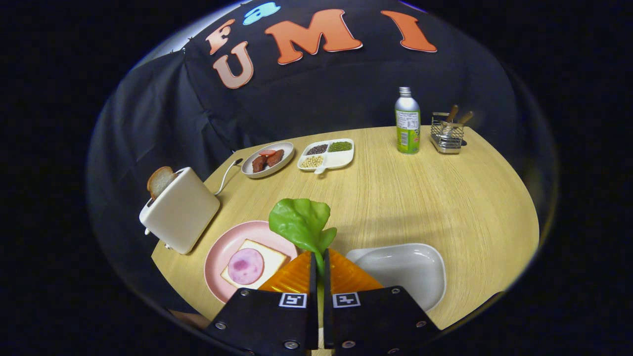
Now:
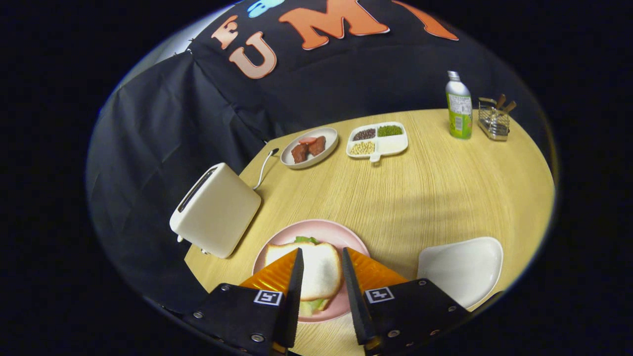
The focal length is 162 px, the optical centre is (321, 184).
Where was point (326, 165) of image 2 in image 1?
[279, 176]
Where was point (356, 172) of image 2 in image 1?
[303, 183]
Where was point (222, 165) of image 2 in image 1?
[188, 169]
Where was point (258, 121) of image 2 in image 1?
[228, 130]
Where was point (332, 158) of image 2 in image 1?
[286, 170]
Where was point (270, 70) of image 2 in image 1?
[246, 82]
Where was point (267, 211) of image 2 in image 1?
[224, 215]
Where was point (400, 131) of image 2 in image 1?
[349, 147]
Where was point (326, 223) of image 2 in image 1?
[268, 224]
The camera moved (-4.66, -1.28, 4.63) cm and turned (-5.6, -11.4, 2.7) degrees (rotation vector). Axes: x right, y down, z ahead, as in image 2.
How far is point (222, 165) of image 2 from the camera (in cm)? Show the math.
In image 1: (188, 169)
Lens distortion: too large to triangulate
Estimated depth ≈ 32.4 cm
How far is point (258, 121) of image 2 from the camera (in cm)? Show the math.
In image 1: (228, 130)
Lens distortion: too large to triangulate
Estimated depth ≈ 95.4 cm
